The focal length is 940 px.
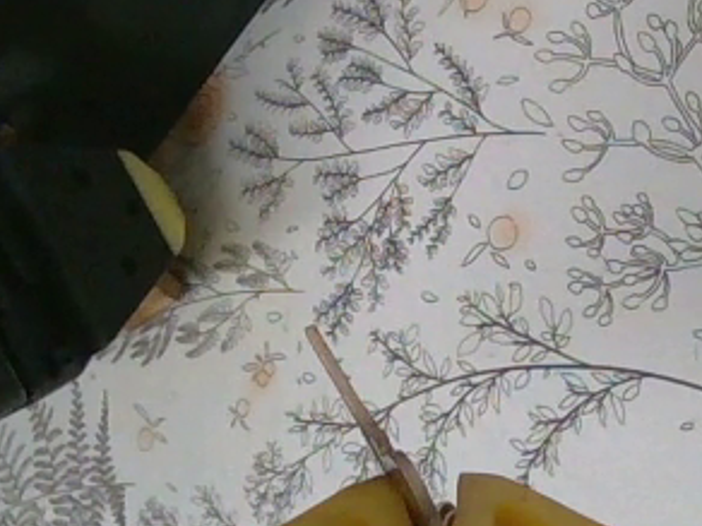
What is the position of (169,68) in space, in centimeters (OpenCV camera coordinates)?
(-6.0, -6.4, 31.0)

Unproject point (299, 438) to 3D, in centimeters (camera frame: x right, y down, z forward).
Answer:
(-1.5, 5.0, 28.0)

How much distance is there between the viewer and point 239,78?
313 millimetres

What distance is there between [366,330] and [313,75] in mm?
82

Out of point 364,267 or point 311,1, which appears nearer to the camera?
point 364,267

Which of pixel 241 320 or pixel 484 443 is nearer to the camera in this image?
pixel 484 443

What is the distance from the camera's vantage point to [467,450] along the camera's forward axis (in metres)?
0.24

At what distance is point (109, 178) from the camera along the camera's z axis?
0.906ft

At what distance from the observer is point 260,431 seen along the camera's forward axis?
0.958 ft

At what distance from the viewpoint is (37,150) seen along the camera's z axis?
0.26m

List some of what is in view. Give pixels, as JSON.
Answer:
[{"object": "thin key", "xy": [357, 419]}]

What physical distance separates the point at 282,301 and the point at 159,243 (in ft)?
0.13

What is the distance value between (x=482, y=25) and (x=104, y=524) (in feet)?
0.72

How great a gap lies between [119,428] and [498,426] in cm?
16.4

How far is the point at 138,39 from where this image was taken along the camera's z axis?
0.29 m

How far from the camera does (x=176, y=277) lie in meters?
0.33

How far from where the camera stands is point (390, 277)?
259 mm
